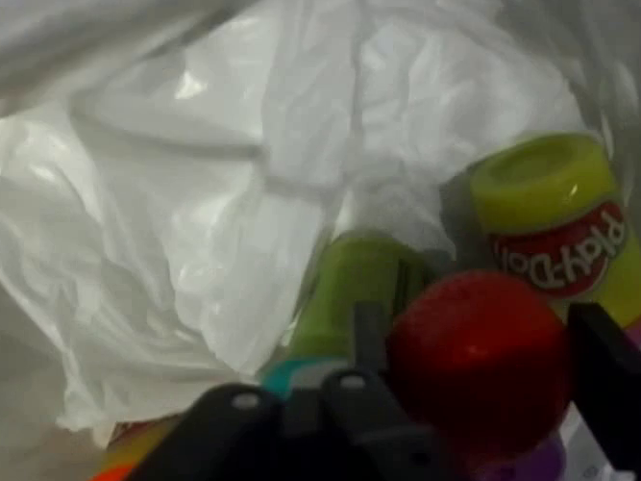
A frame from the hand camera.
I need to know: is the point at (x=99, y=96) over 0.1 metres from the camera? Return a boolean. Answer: True
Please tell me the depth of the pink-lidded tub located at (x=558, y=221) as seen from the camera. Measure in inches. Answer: 7.3
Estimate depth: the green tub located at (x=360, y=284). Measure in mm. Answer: 197
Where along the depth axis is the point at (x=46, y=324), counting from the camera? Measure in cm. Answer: 20.3
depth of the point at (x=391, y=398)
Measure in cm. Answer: 12.0
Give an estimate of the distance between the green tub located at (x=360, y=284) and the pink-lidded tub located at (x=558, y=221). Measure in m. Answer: 0.056
